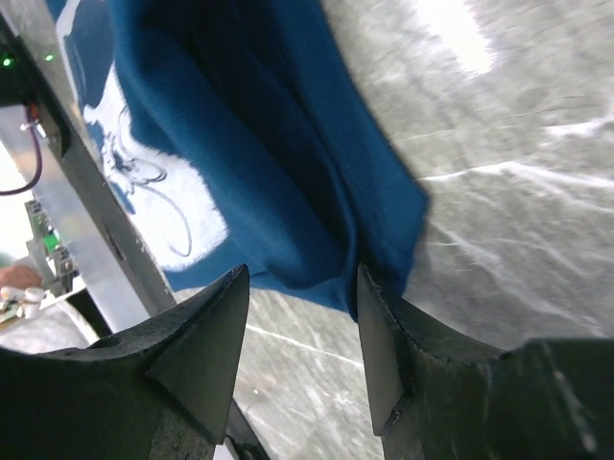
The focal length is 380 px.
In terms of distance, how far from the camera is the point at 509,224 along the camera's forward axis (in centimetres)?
11.9

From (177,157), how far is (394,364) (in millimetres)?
155

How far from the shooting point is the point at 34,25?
36.4cm

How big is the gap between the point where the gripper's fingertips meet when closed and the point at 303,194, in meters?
0.034

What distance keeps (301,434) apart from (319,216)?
23.6 cm

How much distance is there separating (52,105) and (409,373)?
19.74 inches

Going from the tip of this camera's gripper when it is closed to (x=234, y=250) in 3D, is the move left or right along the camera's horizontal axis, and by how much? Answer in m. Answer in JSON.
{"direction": "left", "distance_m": 0.036}

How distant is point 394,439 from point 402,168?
0.293 feet

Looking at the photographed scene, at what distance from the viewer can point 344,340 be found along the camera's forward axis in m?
0.211

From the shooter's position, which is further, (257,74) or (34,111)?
(34,111)

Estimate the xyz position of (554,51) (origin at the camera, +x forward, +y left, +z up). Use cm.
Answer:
(9.4, -6.0, 4.4)

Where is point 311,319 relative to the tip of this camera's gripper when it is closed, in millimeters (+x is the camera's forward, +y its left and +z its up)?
(77, -3, -37)

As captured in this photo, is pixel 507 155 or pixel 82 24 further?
pixel 82 24

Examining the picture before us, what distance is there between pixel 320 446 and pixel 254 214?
0.238 metres

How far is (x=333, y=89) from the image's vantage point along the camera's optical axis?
14.1 cm

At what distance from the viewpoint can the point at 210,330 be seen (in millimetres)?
96

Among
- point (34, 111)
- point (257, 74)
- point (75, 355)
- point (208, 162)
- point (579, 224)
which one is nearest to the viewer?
point (75, 355)

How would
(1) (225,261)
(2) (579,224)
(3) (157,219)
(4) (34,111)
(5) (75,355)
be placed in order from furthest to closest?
(4) (34,111) > (3) (157,219) > (1) (225,261) > (2) (579,224) > (5) (75,355)

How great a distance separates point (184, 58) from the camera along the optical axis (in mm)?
128

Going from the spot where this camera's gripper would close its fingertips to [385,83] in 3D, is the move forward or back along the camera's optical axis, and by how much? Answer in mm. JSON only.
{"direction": "back", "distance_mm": 20}

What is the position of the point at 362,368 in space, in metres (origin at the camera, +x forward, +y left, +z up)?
(0.210, -0.027, -0.079)

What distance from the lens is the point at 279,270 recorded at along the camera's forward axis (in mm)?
146

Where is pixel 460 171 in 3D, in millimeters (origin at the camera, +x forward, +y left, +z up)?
(124, -48, 19)

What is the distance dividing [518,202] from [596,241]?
2.3 centimetres

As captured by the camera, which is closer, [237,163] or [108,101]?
[237,163]

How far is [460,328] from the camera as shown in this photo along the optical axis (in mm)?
150

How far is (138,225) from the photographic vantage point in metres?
0.255
